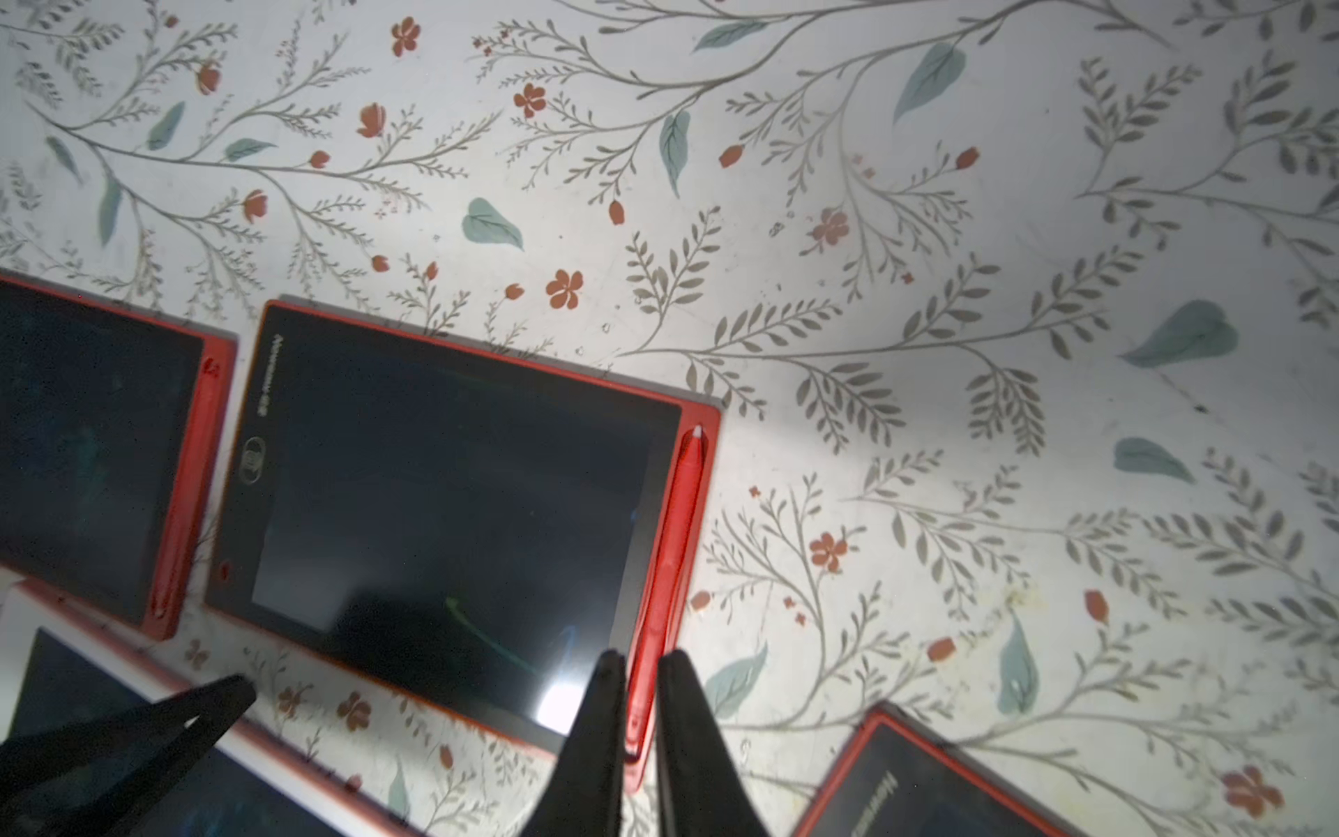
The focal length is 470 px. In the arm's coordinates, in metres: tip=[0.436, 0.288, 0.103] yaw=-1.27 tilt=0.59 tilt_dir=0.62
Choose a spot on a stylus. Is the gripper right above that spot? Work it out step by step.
Stylus: at (675, 536)
Spot straight below the gripper: (699, 574)
Gap right in the picture ≈ -0.008 m
Gap up in the picture ≈ 0.014 m
Picture right, in the arm's axes = (cos(yaw), sin(yaw)) = (cos(-1.27), sin(-1.27)) = (0.296, -0.955)
Picture up, in the arm's axes = (-sin(yaw), cos(yaw)) = (0.955, 0.296)
Move = gap right * picture right + gap up * picture up = -0.008 * (0.296, -0.955) + 0.014 * (0.955, 0.296) = (0.011, 0.012) m
New position = tip + move = (0.436, 0.288) + (0.011, 0.012) = (0.447, 0.300) m
Length of the move = sqrt(0.011^2 + 0.012^2) = 0.016 m
Lined up (within 0.02 m)? 0.016 < 0.02, so yes
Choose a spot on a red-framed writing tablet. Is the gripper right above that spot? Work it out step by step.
Red-framed writing tablet: at (450, 521)
Spot straight below the gripper: (699, 574)
Gap right in the picture ≈ -0.106 m
Gap up in the picture ≈ 0.015 m
Picture right, in the arm's axes = (cos(yaw), sin(yaw)) = (cos(-1.27), sin(-1.27)) = (0.296, -0.955)
Picture up, in the arm's axes = (-sin(yaw), cos(yaw)) = (0.955, 0.296)
Move = gap right * picture right + gap up * picture up = -0.106 * (0.296, -0.955) + 0.015 * (0.955, 0.296) = (-0.017, 0.106) m
New position = tip + move = (0.436, 0.288) + (-0.017, 0.106) = (0.419, 0.394) m
Length of the move = sqrt((-0.017)^2 + 0.106^2) = 0.107 m
Lined up (within 0.02 m)? 0.107 >= 0.02, so no
